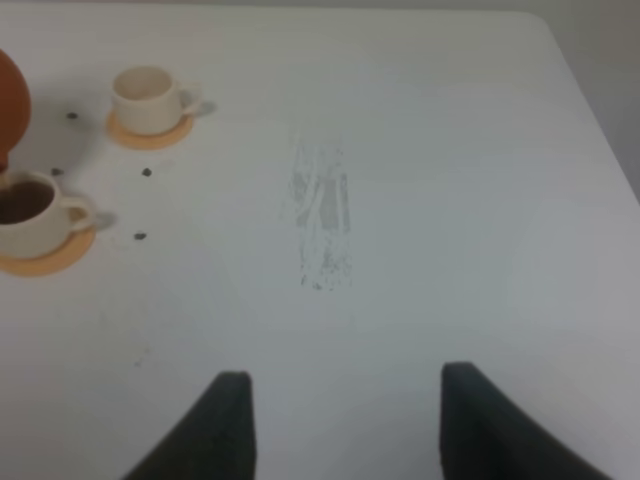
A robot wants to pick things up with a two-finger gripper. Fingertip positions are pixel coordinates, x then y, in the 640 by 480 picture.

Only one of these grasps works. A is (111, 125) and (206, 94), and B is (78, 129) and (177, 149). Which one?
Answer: A

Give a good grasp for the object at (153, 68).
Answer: [[107, 117], [208, 95]]

